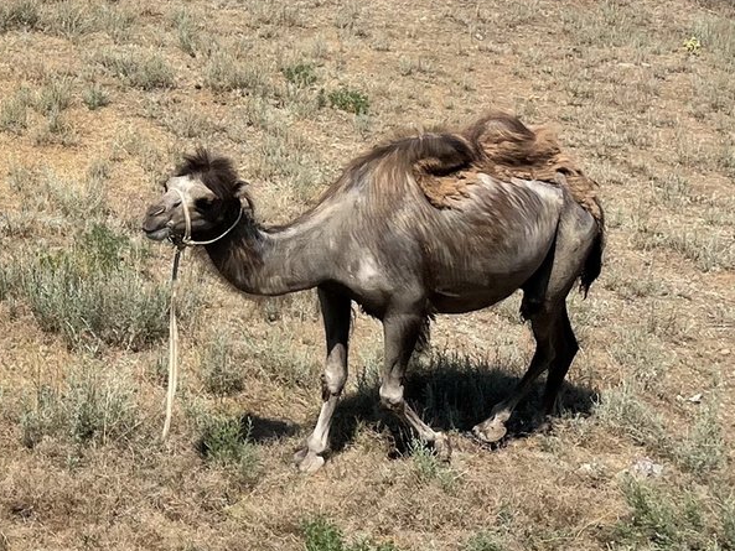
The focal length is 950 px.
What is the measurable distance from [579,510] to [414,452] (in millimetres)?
1082

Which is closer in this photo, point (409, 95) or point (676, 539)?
point (676, 539)

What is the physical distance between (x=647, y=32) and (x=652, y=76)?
329 cm

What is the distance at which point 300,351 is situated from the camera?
760 cm

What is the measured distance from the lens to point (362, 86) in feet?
50.8

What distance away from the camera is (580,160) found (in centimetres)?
1348

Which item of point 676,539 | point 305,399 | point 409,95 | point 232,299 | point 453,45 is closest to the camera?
point 676,539

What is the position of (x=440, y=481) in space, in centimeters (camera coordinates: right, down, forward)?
(45, 127, 584)

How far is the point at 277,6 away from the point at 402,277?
14046 millimetres

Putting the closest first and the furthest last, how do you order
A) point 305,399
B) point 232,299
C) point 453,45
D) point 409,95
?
point 305,399, point 232,299, point 409,95, point 453,45

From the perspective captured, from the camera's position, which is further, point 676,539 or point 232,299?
point 232,299

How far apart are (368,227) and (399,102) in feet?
32.1

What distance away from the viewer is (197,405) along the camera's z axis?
652 cm

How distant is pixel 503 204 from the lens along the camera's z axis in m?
5.89

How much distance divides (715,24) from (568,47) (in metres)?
4.39

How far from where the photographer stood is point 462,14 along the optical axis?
1975cm

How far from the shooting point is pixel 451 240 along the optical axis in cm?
570

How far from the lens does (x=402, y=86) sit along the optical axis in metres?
15.8

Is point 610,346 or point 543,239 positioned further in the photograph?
point 610,346

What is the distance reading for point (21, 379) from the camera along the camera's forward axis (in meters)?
6.82

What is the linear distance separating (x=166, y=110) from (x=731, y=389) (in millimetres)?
9078

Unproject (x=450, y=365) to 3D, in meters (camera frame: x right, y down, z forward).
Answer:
(0.66, 0.72, 7.58)

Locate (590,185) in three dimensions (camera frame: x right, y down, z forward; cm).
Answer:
(151, -61, 640)
